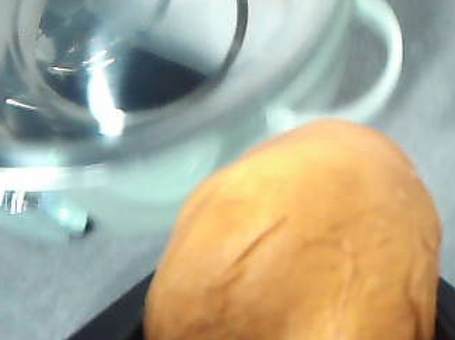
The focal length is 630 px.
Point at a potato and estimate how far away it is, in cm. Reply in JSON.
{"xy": [290, 307], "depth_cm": 9.0}
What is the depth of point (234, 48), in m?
0.36
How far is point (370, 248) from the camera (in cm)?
9.4
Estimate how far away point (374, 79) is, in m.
0.39
